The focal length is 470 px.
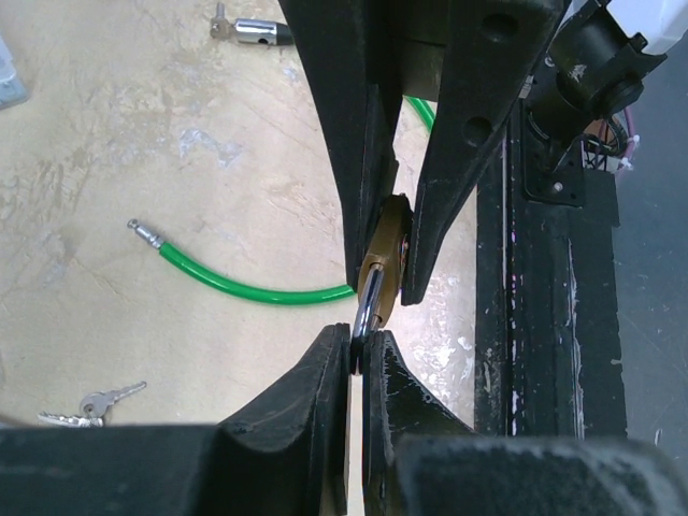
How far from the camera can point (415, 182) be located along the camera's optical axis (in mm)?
459

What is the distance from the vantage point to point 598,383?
1.341 feet

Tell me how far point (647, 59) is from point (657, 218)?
7.59 inches

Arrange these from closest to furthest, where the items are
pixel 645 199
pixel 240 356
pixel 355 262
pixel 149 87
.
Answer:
pixel 355 262, pixel 240 356, pixel 149 87, pixel 645 199

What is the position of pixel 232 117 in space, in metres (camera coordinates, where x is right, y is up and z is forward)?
(-0.106, 0.134, 0.455)

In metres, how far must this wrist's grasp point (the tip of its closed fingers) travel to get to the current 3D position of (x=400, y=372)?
0.048

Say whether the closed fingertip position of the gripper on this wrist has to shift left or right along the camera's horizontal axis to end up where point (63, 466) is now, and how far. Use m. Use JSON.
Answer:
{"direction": "left", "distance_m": 0.025}

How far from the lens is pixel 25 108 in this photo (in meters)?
0.428

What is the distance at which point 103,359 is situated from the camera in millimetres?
368

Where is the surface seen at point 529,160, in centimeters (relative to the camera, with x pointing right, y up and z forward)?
(19.6, 10.3, 47.5)

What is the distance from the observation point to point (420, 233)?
152mm

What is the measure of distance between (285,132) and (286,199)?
0.235 feet

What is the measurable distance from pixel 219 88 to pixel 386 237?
37.2cm

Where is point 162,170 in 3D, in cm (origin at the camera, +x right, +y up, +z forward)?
(-16.0, 7.8, 42.7)

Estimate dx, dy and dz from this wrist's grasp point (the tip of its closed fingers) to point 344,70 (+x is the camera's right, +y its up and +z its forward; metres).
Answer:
(-0.006, 0.073, -0.030)

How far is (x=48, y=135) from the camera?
1.386ft

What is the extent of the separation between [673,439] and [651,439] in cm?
2.4

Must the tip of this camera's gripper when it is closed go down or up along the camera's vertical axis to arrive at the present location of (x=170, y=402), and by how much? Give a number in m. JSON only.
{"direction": "down", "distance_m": 0.085}

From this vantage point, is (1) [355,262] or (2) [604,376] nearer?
(1) [355,262]

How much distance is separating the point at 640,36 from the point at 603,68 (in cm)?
3.5

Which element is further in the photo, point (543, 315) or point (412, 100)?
point (412, 100)

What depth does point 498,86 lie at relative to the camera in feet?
0.353

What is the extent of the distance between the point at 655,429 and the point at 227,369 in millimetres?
387

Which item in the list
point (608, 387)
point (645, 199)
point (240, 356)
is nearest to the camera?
point (240, 356)

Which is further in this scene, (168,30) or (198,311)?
(168,30)

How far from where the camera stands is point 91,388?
360 mm

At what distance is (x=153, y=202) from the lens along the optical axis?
41.6cm
